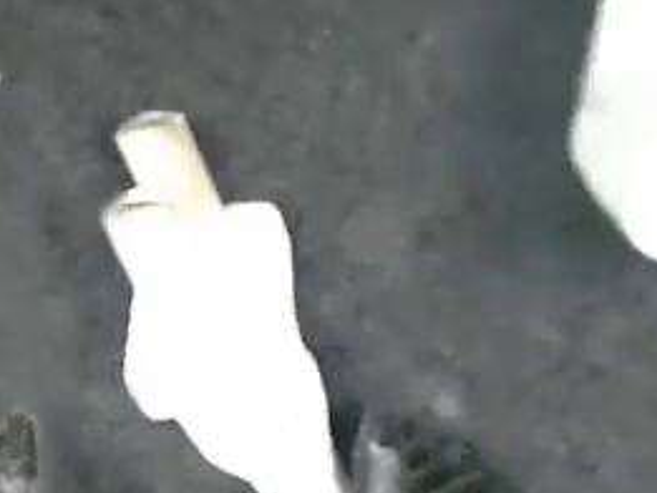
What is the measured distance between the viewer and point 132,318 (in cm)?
11.5

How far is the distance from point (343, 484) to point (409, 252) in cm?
2.6

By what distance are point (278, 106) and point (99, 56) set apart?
0.017 m

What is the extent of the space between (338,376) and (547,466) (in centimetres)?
2.5

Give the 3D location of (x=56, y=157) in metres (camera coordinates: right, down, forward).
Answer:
(-0.026, -0.009, 0.109)

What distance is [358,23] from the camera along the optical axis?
0.344 feet

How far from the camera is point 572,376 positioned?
0.397ft

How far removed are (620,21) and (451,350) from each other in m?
0.036

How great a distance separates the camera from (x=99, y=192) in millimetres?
110

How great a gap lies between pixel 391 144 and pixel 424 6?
0.043 feet

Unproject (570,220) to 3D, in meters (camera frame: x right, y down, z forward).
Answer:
(0.022, -0.002, 0.114)

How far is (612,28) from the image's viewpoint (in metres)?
0.103

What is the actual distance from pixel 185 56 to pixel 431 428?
1.87 inches

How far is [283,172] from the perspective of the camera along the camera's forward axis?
4.34 inches

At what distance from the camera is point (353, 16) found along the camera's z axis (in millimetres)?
104

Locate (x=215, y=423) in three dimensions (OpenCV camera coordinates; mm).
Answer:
(-11, 18, 114)

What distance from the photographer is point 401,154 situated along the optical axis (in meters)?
0.110

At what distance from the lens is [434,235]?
114mm
